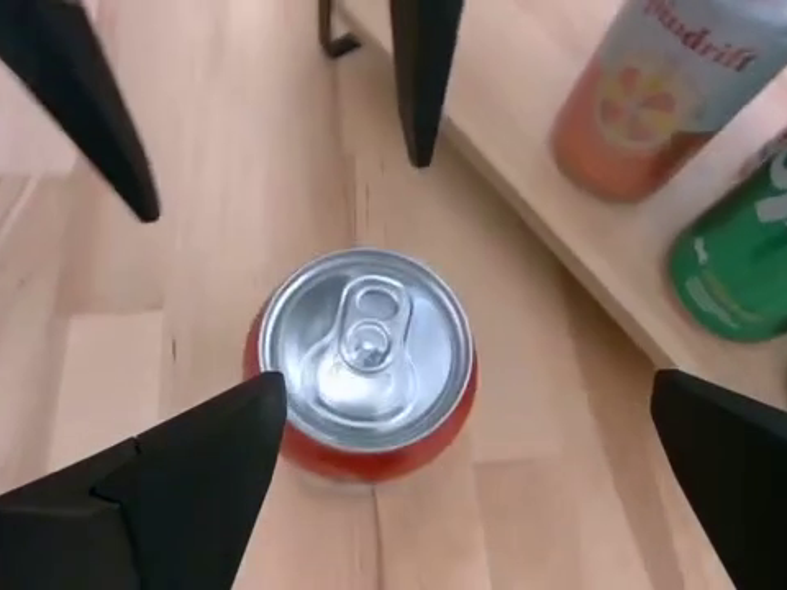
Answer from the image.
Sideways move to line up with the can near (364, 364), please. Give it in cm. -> Maybe 2.6 cm left.
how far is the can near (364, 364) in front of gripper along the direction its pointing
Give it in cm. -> The can near (364, 364) is 2.3 cm ahead.
